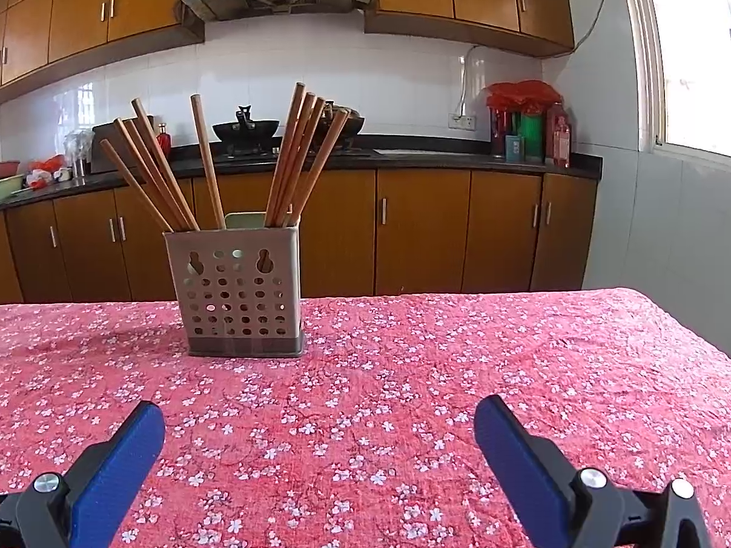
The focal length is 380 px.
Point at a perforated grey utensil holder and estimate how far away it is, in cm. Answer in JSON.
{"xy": [235, 276], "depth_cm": 35.3}
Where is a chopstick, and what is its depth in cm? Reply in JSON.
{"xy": [339, 120], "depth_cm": 26.9}
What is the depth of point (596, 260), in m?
1.501
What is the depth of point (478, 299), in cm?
51.3
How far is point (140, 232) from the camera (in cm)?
148.3
